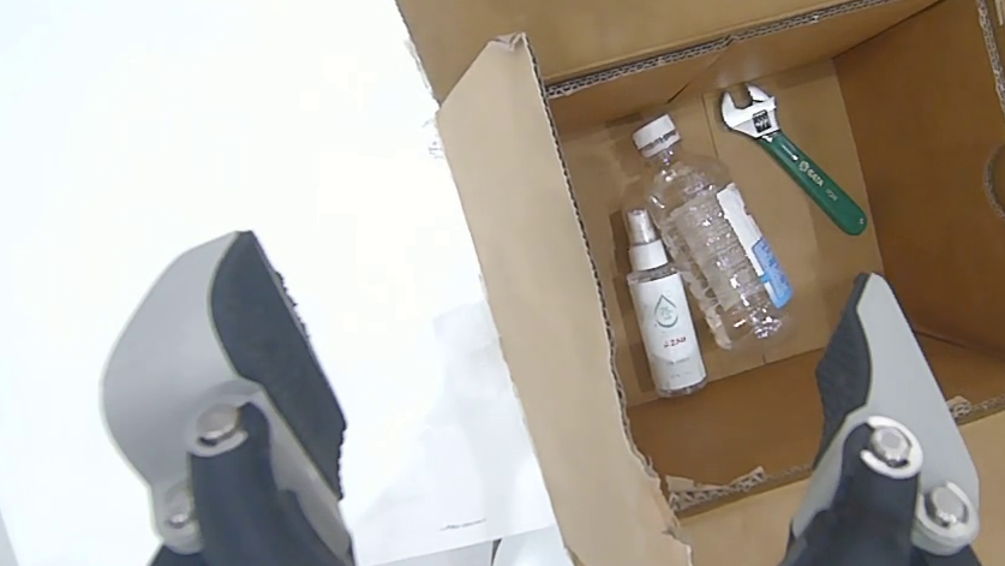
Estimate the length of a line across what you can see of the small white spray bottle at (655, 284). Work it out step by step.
Physical size ~ 14.1 cm
Edge pixels: (636, 207), (684, 394)
Size in the image = sqrt((684 - 636)**2 + (394 - 207)**2) = 193 px
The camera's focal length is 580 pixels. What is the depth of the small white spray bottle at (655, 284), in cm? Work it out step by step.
Depth = focal length * physical size / size in the image = 580 * 14.1 / 193 = 42.4 cm
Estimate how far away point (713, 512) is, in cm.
29.8
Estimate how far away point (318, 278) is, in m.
0.438
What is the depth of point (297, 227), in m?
0.434
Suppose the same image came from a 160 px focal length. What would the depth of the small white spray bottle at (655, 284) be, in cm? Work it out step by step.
Depth = focal length * physical size / size in the image = 160 * 14.1 / 193 = 11.7 cm
